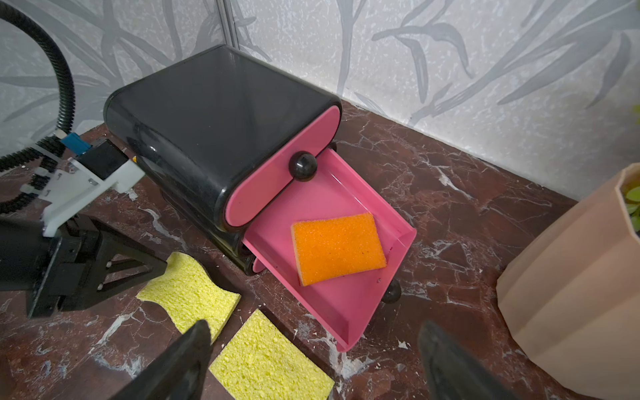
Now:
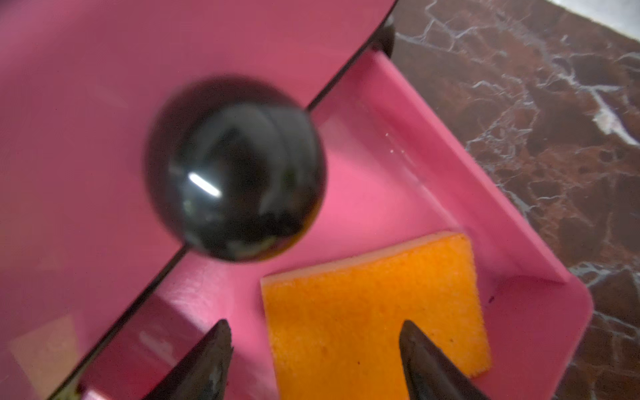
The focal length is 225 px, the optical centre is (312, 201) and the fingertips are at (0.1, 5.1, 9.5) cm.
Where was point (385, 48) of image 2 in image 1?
[333, 148]
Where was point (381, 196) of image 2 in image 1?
[337, 200]
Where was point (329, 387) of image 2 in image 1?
[318, 261]
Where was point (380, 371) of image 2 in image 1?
[338, 258]
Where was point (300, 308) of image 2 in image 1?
[307, 232]
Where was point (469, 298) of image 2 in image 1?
[374, 236]
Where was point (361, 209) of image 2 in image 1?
[329, 204]
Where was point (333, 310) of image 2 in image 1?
[319, 233]
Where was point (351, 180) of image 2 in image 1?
[324, 193]
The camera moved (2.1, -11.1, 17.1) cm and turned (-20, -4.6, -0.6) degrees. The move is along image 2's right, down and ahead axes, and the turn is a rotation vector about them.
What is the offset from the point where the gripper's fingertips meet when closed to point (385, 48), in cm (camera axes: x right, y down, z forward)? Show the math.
Match in image 1: (333, 148)
Lens distortion: small, but non-square pixels can throw off triangulation
Depth by eye ≈ 10.6 cm
Right of the camera ≈ 3.5 cm
Down from the camera ≈ -6.8 cm
Offset = (right, down, depth) − fingertips = (3.5, -6.8, 10.6) − (0.1, 5.1, 9.5) = (3.4, -11.9, 1.1) cm
Between the fingers? no
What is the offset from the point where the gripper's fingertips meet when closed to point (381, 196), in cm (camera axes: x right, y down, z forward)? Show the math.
Match in image 1: (337, 200)
Lens distortion: small
Corrected for the turn = (337, 200) rotated by (20, 4.6, 0.6) degrees = (358, 118)
Disparity in y = 118 − 196 = -78 px
Pixels from centre = 118 − 201 = -83 px
Depth = (focal length × move down − pixels from centre × move ahead) ÷ disparity = (225 × (-11.1) − (-83) × 17.1) ÷ (-78) = (-2497.5 − (-1419.3)) ÷ (-78) = -1078.2 ÷ (-78) = 13.8 cm
Right of the camera = (x − centre x) × depth ÷ focal length = (381 − 312) × 13.8 ÷ 225 = 4.2 cm
Down from the camera = (y − centre y) × depth ÷ focal length = (196 − 201) × 13.8 ÷ 225 = -0.3 cm
Offset = (right, down, depth) − fingertips = (4.2, -0.3, 13.8) − (0.1, 5.1, 9.5) = (4.1, -5.4, 4.3) cm
Between the fingers? no
